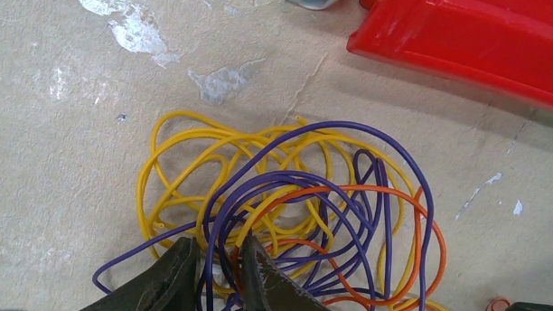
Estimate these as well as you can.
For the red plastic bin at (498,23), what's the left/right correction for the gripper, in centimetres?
right: 9.0 cm
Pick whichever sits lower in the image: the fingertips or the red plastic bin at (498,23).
the fingertips
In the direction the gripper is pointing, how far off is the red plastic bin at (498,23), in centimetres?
3.7 cm
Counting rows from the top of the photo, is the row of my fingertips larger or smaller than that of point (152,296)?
smaller
